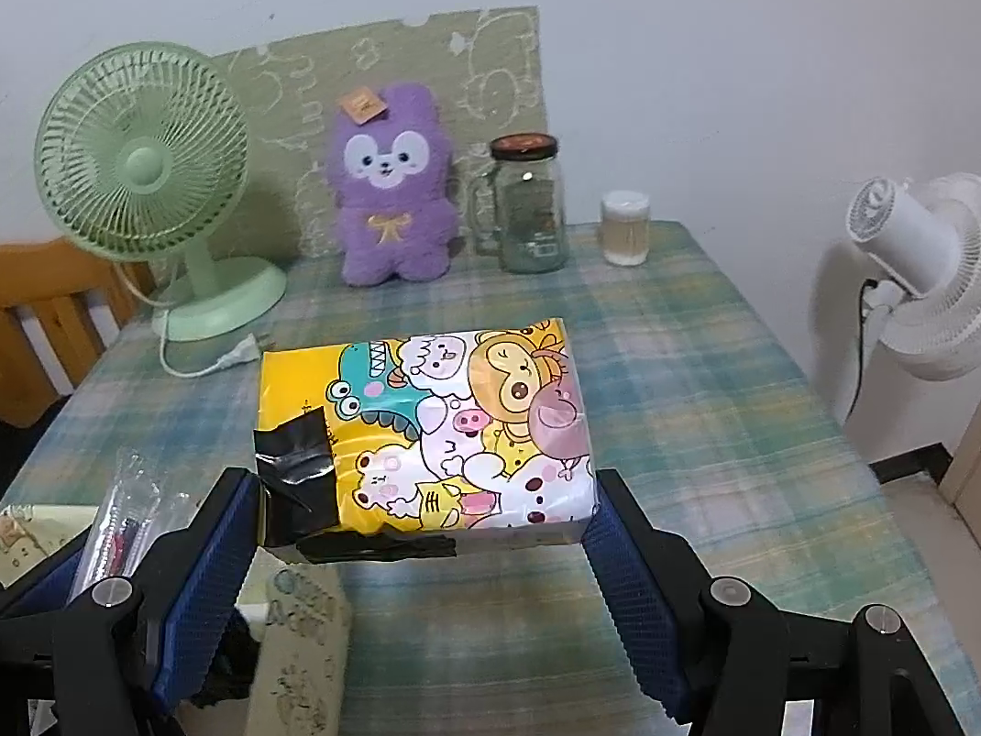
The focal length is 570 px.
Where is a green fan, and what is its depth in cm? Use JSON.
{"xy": [142, 134], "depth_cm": 44.3}
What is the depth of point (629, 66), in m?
0.584
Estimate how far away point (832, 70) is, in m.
0.547
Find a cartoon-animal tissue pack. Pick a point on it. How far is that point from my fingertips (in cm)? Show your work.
Where the fingertips would meet: pixel (425, 489), depth ≈ 12.9 cm
Cartoon-animal tissue pack: pixel (423, 444), depth ≈ 11.7 cm
Ahead = object depth - fingertip depth = 11.7 - 12.9 = -1.2 cm
Right of the fingertips ≈ -0.1 cm
Down from the fingertips ≈ -1.3 cm
Total distance = √(ahead² + right² + down²) = √((-1.2)² + (-0.1)² + (-1.3)²) = 1.8 cm
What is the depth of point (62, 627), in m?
0.062
